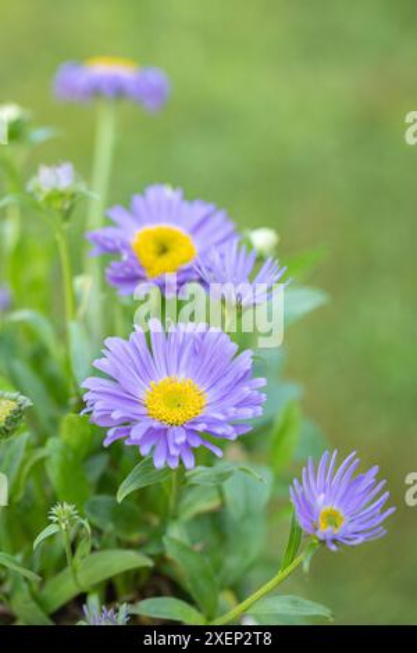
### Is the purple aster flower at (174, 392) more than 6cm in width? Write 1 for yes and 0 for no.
0

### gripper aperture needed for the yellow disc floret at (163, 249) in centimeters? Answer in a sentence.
The physical width of the yellow disc floret at (163, 249) comes out to 1.5cm.

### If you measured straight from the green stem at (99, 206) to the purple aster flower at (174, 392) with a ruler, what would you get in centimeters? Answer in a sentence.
distance from the green stem at (99, 206) to the purple aster flower at (174, 392) is roughly 12.6cm

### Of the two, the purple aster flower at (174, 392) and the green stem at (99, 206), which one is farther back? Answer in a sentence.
Of the pair the purple aster flower at (174, 392) and the green stem at (99, 206), the one farther out is the green stem.

